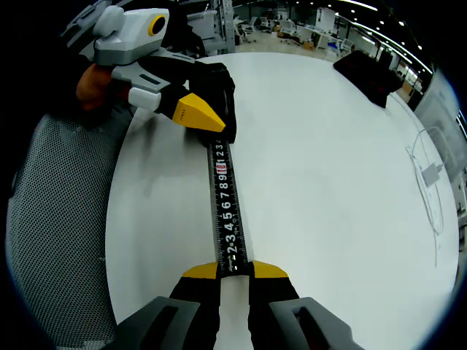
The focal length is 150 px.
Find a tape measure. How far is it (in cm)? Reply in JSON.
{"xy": [232, 260], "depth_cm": 10.4}
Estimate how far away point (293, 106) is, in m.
0.213
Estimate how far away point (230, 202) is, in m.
0.129
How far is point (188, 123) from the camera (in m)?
0.133
